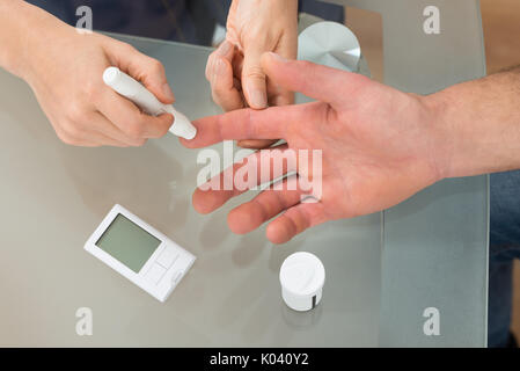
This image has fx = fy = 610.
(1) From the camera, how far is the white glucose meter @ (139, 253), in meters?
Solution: Approximately 0.526 m.
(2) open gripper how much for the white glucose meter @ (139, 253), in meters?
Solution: Probably around 0.048 m.
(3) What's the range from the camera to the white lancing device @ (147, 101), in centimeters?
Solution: I'd say 46.8 cm.
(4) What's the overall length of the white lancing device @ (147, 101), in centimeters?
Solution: 8.2 cm, roughly.
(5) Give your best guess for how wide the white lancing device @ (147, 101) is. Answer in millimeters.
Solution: Probably around 14 mm.
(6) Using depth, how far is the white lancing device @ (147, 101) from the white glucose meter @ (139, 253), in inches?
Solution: The distance is about 5.4 in.
